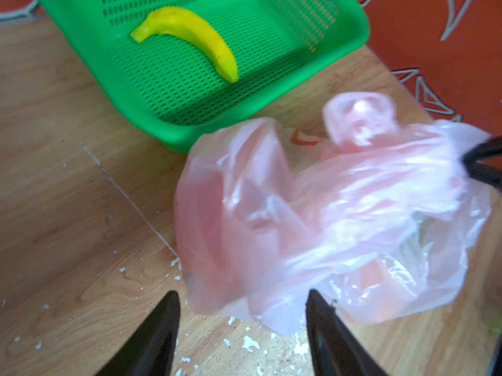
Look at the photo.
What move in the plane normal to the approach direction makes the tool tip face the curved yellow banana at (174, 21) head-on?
left 92 millimeters / up 145 millimeters
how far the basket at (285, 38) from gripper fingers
435 millimeters
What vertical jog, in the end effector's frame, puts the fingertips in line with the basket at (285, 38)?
up 135 millimeters
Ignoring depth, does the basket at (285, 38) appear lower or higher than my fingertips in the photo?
higher
